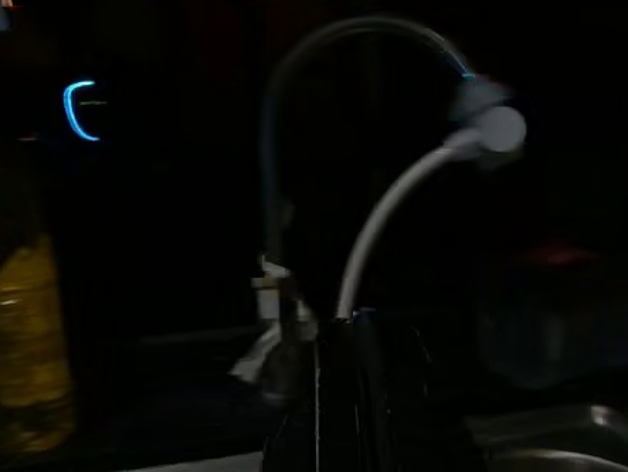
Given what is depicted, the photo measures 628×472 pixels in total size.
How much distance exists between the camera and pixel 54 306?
0.424 m

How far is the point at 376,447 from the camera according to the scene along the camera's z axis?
7.0 cm

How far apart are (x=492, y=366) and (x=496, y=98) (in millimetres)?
236

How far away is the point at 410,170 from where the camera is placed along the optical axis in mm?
382

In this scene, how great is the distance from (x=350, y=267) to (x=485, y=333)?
0.566 ft

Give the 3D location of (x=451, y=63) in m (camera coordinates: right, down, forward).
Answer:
(0.094, -0.119, 0.396)

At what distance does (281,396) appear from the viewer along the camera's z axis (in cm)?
45.6

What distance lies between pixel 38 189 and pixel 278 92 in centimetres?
18.9

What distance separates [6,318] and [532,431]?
41.2 centimetres

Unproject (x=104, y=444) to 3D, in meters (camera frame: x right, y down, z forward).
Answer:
(-0.158, 0.157, 0.422)

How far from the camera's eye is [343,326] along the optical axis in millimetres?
92

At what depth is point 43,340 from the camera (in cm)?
42.5

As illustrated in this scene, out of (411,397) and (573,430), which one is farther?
(573,430)

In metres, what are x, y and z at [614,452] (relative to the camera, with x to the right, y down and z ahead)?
(0.217, 0.157, 0.410)

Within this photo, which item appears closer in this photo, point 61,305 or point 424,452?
point 424,452

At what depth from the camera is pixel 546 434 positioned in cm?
44.0

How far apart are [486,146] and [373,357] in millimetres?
322

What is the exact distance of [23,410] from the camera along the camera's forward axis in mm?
424

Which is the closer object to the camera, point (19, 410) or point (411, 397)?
point (411, 397)

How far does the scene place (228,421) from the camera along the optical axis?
1.465 feet
